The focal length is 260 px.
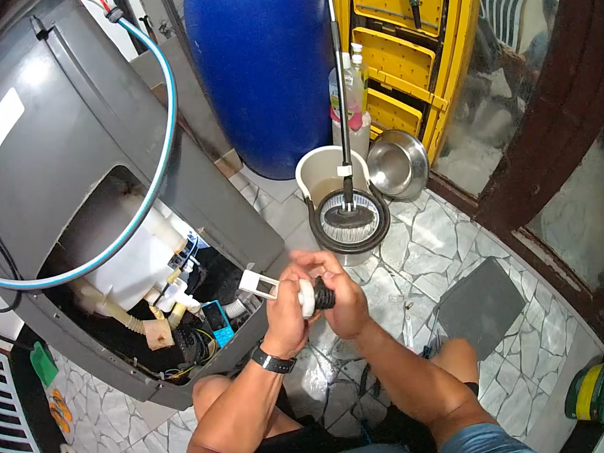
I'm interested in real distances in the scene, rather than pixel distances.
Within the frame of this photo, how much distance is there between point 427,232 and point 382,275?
0.277 m

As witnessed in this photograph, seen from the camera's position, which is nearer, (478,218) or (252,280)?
(252,280)

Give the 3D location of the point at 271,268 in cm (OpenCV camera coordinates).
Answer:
(-6.0, 8.2, 49.8)

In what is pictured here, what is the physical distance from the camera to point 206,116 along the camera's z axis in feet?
3.118

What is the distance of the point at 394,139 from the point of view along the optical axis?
0.936 metres

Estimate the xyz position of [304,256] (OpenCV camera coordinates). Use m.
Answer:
(0.003, 0.044, 0.370)

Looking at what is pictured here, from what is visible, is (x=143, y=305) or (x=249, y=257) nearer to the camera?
(x=249, y=257)

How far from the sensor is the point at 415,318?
805 millimetres

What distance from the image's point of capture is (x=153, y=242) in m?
0.453

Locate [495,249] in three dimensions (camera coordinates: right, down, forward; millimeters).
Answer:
(847, 107, 879)

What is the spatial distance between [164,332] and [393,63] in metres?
1.043

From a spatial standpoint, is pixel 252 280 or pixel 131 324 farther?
pixel 131 324

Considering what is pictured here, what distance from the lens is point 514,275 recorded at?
2.636ft

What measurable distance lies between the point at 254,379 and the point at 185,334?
0.477m

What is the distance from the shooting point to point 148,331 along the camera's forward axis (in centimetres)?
45.6

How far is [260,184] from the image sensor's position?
1.187 m

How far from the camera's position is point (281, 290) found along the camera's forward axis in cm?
32.7

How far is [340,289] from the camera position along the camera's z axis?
32.7cm

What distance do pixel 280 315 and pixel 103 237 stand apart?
1.225 ft

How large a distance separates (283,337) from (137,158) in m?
0.341

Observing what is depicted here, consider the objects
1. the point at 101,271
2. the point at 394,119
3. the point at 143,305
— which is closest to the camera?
the point at 101,271

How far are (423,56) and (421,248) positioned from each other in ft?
2.311

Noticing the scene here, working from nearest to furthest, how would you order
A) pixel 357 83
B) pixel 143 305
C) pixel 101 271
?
pixel 101 271
pixel 143 305
pixel 357 83
